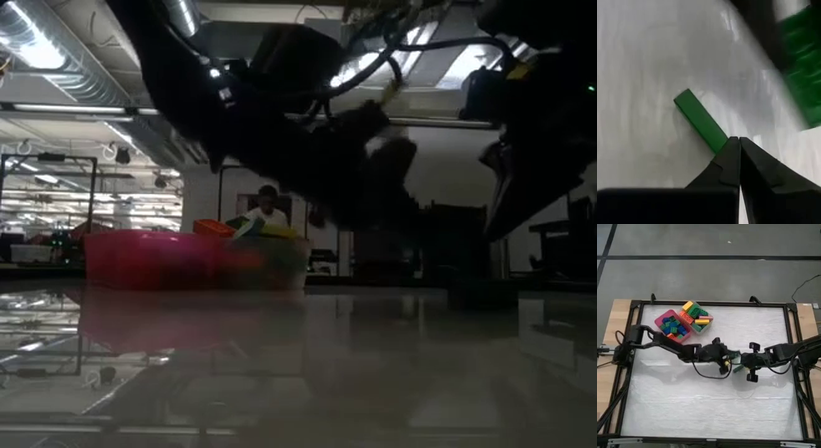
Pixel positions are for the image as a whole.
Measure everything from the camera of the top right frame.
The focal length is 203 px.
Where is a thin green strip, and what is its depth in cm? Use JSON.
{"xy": [698, 119], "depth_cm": 15.8}
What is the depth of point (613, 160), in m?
0.158
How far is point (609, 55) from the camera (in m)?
0.172
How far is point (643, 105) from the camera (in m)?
0.167
